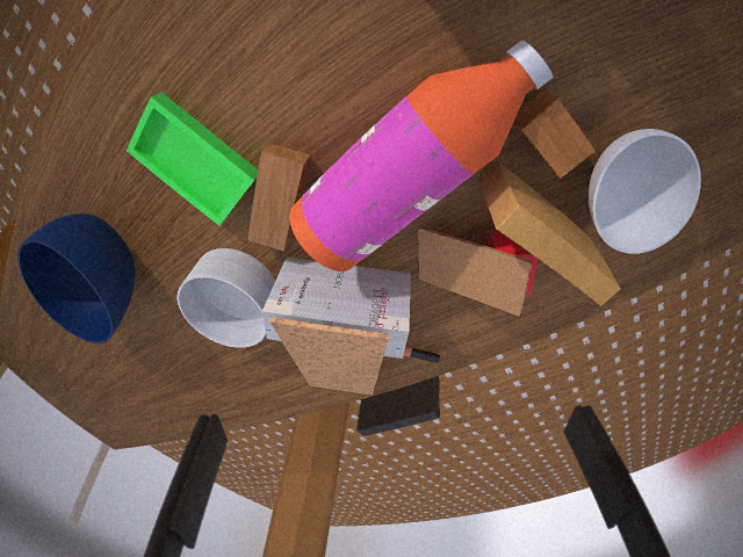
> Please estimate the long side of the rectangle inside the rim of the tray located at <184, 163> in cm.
10.1
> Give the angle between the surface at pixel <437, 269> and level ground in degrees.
31
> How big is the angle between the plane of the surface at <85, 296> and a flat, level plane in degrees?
72
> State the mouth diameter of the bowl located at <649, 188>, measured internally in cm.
9.8
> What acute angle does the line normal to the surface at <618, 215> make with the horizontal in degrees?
44
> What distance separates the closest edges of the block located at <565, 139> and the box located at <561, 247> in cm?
2.4
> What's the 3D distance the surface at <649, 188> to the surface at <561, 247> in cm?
12.9
